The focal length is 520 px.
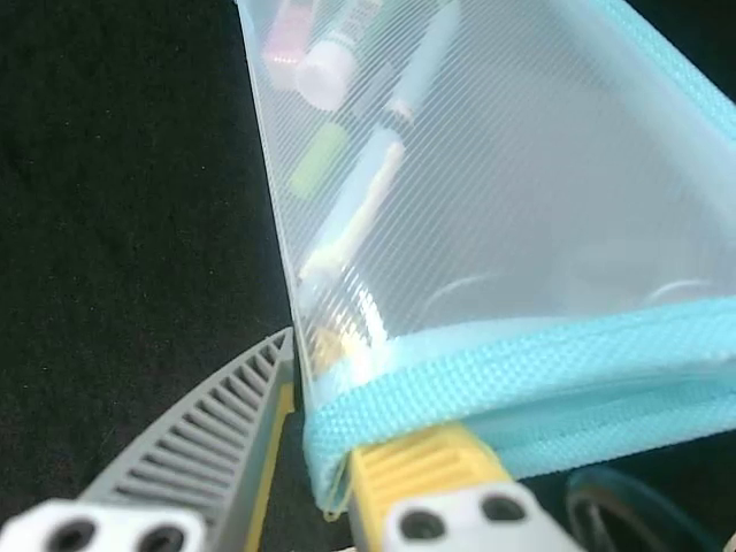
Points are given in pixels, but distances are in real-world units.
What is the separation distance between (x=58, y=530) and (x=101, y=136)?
8.08 inches

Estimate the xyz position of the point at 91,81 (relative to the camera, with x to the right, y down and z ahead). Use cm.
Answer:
(-11.8, -8.4, 23.4)

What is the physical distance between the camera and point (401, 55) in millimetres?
202

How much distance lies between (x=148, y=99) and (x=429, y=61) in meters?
0.12

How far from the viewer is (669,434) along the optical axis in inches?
4.33

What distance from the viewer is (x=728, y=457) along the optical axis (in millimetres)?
247

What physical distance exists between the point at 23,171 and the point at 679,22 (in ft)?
0.98

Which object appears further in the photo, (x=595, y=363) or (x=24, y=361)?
(x=24, y=361)

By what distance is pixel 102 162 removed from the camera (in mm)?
238

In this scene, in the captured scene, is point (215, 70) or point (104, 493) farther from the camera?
point (215, 70)

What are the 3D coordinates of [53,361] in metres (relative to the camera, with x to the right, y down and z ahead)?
(-0.143, 0.044, 0.248)

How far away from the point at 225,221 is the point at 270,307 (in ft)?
0.15

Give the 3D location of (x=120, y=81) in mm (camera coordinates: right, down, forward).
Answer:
(-105, -84, 234)

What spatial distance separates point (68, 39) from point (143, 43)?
0.111 feet

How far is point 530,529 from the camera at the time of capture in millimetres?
68

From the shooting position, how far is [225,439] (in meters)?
0.10

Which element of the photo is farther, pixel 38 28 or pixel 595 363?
pixel 38 28

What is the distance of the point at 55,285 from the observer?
0.801 feet

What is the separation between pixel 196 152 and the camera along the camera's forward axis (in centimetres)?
23.6

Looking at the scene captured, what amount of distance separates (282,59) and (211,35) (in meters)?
0.04

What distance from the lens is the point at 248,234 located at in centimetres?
23.9
